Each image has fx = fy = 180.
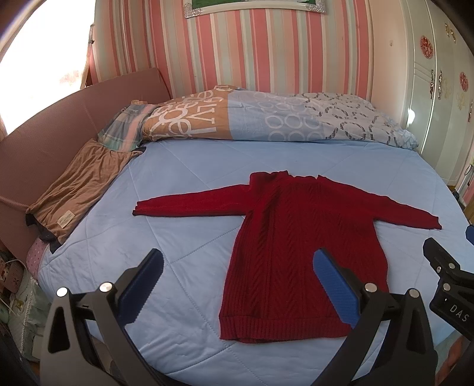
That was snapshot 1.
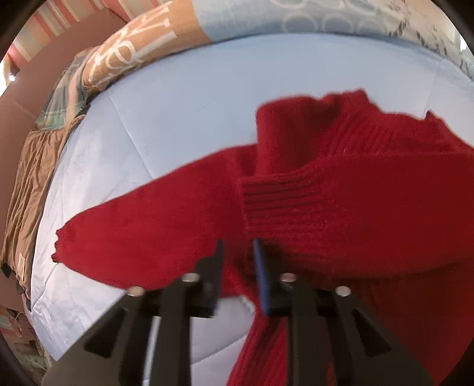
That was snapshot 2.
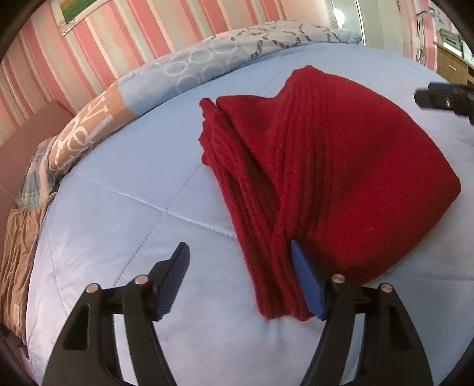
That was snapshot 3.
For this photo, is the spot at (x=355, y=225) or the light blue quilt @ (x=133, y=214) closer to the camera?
the spot at (x=355, y=225)
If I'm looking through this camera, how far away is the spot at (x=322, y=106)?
~13.3cm
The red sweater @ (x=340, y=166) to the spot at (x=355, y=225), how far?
~4.3cm
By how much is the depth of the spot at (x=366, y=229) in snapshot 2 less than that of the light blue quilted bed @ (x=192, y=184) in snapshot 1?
57.4cm
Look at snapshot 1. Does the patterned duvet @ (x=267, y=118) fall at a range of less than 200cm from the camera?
yes
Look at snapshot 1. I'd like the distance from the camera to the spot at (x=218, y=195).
~60.3cm
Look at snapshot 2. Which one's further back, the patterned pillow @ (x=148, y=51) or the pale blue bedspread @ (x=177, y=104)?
the patterned pillow
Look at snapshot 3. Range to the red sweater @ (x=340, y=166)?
~11.3cm
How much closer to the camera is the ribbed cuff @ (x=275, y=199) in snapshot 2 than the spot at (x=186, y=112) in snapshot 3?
29.5cm
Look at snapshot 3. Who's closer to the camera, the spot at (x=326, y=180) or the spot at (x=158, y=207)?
the spot at (x=326, y=180)
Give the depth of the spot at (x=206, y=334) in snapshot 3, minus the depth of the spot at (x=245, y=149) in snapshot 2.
-5.8cm
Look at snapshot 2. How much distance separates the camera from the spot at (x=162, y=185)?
~19.0cm
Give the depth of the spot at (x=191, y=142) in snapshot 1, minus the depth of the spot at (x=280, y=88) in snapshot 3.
62.9cm
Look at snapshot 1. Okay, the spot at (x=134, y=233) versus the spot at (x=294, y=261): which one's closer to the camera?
the spot at (x=294, y=261)
